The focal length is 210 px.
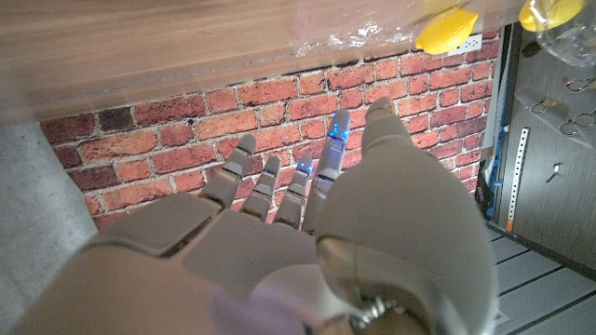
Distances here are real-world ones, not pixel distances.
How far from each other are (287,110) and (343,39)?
0.348 meters

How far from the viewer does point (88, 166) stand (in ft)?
1.964

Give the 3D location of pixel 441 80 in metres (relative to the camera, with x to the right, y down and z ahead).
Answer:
(0.552, -0.344, 0.817)

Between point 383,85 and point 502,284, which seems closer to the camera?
point 383,85

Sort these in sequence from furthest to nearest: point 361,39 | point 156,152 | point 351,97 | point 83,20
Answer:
point 351,97, point 156,152, point 361,39, point 83,20

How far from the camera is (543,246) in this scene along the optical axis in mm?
1687

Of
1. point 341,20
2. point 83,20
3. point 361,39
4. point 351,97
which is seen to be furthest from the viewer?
point 351,97

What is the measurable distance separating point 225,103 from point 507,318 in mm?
2035

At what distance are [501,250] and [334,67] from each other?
2.169 m

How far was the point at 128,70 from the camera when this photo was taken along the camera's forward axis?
28.4 cm

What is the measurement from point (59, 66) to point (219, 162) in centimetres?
47.0

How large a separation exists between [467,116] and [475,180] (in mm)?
317

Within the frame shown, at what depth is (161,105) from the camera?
0.607m

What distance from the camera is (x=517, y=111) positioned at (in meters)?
1.645

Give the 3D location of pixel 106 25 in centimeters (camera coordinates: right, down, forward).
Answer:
(-15.4, -10.9, 16.4)

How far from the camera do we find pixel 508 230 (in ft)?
6.273

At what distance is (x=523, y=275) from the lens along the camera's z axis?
157.9cm

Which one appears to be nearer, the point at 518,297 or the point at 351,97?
the point at 351,97

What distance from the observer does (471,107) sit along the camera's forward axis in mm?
886

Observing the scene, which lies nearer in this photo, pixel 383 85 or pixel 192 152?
pixel 192 152

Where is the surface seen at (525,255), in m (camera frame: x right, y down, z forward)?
(1.864, 0.623, 1.725)

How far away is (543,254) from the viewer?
168.7 cm

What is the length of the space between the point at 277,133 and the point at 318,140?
0.497ft
